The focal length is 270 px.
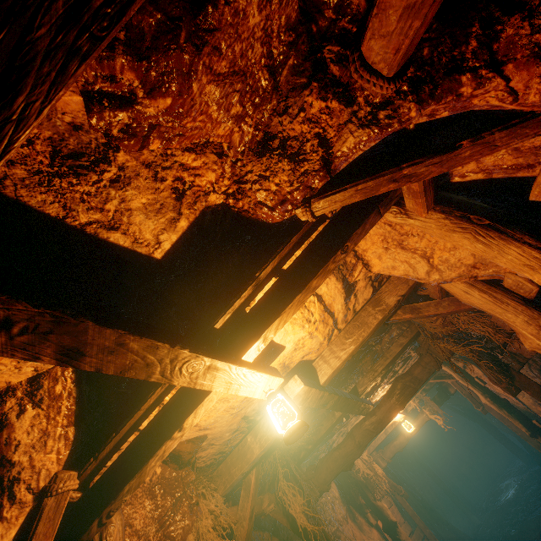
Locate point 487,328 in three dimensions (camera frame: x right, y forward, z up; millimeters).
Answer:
(2679, 3342, -715)

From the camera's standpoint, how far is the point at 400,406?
4.95m

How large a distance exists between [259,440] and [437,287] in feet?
9.71

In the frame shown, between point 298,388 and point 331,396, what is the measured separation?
0.97m

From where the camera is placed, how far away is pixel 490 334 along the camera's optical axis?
3311 mm

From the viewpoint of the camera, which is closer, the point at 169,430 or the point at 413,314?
the point at 169,430

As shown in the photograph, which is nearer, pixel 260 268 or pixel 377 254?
pixel 260 268

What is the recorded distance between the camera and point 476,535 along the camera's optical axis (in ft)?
40.4

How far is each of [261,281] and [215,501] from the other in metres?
3.13

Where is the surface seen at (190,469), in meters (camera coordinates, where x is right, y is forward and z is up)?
(-1.01, 3.42, -2.51)

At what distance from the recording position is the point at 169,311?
7.09 feet

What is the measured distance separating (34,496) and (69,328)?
1.66 metres

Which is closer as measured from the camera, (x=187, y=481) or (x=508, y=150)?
(x=508, y=150)

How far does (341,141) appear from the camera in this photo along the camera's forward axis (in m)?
1.52

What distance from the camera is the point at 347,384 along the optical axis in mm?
5301

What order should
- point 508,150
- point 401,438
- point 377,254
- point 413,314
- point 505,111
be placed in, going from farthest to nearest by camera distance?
point 401,438 > point 413,314 > point 377,254 > point 508,150 > point 505,111

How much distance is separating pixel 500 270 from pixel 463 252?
0.32m

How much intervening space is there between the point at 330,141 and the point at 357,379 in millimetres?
5014

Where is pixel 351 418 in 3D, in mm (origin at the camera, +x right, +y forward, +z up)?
(1845, 6184, -3372)

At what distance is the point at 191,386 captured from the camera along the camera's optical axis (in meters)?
1.89

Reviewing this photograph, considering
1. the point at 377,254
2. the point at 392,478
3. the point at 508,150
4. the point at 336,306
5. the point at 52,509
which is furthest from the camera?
the point at 392,478

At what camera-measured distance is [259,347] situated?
221cm

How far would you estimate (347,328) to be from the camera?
3.56 metres
